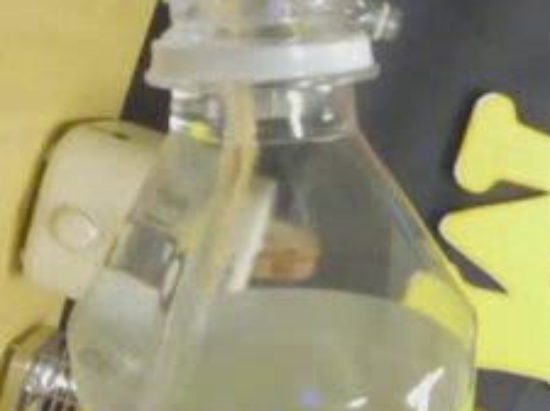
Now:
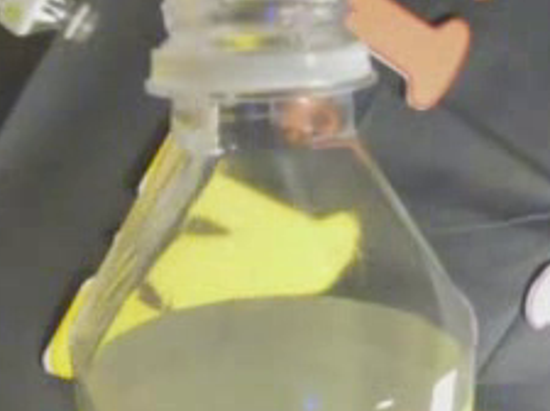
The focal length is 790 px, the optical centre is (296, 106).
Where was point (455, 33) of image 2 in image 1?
out of view
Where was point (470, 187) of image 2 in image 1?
out of view
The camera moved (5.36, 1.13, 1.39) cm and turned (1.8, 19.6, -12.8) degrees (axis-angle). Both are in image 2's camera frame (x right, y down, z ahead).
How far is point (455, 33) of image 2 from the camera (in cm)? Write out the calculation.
Same point in image 1: out of view, so can't triangulate
Depth ≈ 94.9 cm
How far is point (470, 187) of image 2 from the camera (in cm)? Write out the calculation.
Same point in image 1: out of view, so can't triangulate
Depth ≈ 99.6 cm
